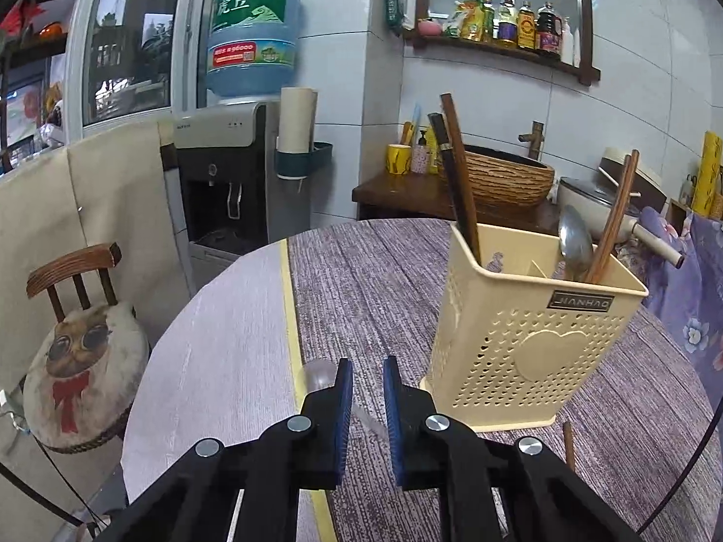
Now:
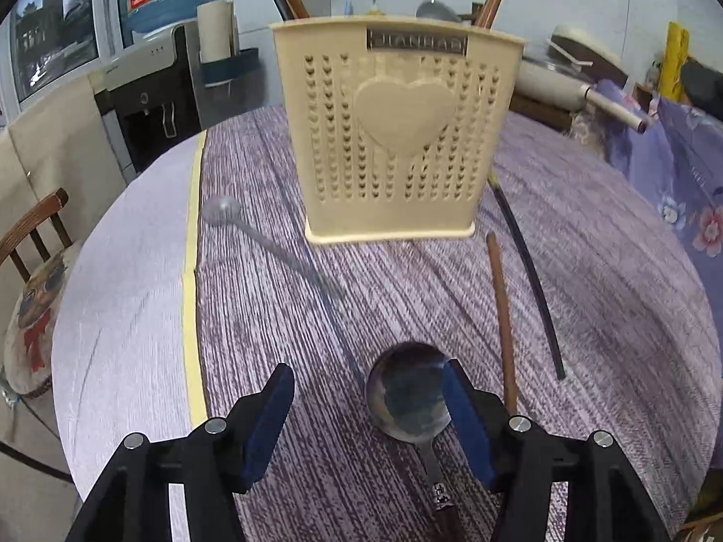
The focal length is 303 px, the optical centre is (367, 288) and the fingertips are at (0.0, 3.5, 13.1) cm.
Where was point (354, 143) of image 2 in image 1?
[501, 372]
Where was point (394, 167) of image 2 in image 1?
[520, 387]
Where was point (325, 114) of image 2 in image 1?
[491, 353]
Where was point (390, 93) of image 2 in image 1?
[546, 340]
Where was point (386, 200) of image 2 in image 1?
[503, 406]
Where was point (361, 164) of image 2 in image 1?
[498, 384]
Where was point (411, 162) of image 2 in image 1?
[535, 384]
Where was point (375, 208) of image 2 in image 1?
[492, 410]
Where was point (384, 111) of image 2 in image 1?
[536, 354]
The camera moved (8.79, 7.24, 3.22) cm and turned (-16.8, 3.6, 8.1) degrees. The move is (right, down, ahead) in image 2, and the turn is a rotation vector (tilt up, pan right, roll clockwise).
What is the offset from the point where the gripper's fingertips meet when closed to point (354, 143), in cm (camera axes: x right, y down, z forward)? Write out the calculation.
Same point in image 1: (501, 372)
Lens distortion: too large to triangulate
Depth ≈ 16.1 cm
Right of the camera ≈ -0.8 cm
Down from the camera ≈ -8.4 cm
Offset = (right, down, depth) − fingertips = (-0.8, -8.4, 16.1) − (0.0, 3.5, 13.1) = (-0.8, -11.9, 3.0) cm
Would closing now pinch that exact spot? no
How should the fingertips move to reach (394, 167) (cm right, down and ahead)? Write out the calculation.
Same point in image 1: (520, 387)
Lens distortion: too large to triangulate
Depth ≈ 17.7 cm
Right of the camera ≈ 1.7 cm
Down from the camera ≈ -7.5 cm
Offset = (right, down, depth) − fingertips = (1.7, -7.5, 17.7) − (0.0, 3.5, 13.1) = (1.7, -11.0, 4.6) cm
Would closing now pinch that exact spot? no
